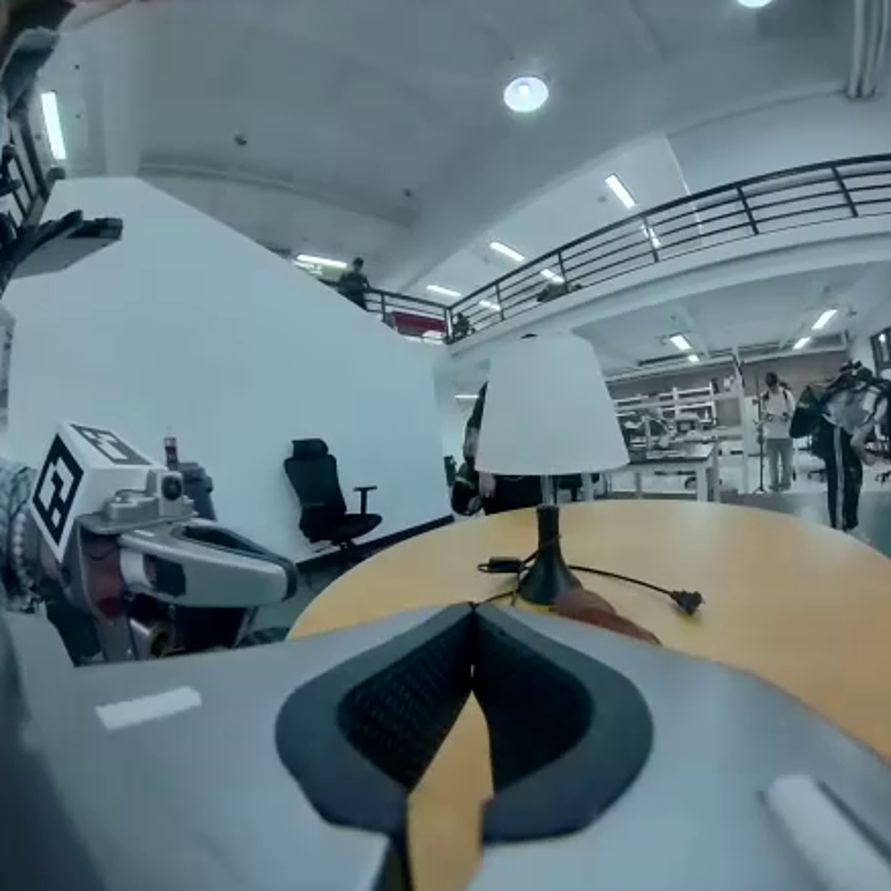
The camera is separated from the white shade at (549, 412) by 13.3 inches.
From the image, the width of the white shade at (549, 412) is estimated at 6.2 inches.
